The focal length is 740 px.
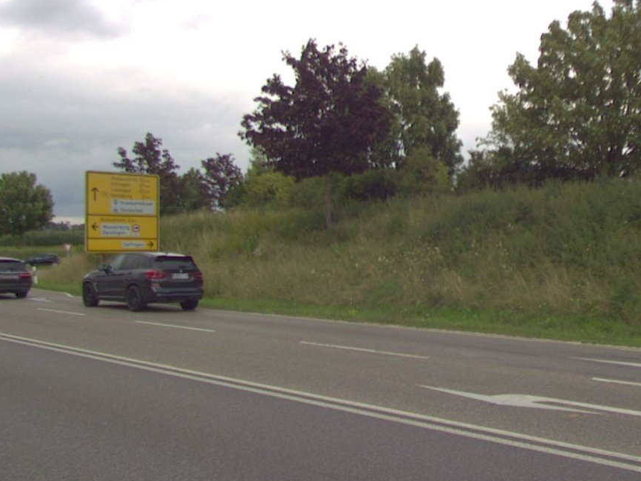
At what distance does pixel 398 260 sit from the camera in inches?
983

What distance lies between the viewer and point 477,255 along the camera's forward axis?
22356 millimetres

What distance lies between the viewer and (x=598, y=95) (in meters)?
26.3

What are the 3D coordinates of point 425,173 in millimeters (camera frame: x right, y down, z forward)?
(5203, -3216, 36127)

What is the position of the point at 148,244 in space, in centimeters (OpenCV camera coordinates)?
(-872, 20, 3983)

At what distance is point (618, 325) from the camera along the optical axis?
16.3 metres

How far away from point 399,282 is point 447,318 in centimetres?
379

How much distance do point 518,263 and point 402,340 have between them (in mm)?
7532

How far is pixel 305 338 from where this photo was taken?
15.0m

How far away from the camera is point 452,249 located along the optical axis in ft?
76.2

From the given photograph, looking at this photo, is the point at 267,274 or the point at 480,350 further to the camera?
the point at 267,274

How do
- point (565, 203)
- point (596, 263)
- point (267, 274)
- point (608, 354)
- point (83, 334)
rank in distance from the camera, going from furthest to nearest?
point (267, 274) → point (565, 203) → point (596, 263) → point (83, 334) → point (608, 354)

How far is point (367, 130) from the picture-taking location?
3091 centimetres

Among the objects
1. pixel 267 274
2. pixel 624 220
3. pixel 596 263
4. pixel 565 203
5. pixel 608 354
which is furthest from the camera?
pixel 267 274

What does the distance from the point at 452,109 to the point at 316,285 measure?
18571mm

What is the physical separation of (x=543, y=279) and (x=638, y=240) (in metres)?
2.66

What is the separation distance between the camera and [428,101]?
39259 mm

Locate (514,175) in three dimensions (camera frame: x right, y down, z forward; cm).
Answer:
(820, -265, 3067)

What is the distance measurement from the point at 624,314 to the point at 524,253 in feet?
15.1

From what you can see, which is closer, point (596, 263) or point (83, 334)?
point (83, 334)

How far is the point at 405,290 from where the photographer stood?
22061mm

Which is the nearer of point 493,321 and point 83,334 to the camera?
point 83,334

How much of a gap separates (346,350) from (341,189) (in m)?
31.7
